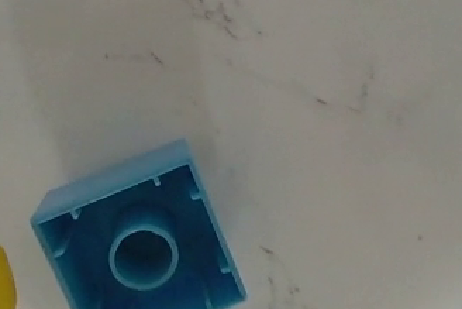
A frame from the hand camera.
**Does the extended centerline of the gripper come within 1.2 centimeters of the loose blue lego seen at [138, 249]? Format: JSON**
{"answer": false}

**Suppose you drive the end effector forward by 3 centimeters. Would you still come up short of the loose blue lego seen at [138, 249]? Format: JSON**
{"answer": false}

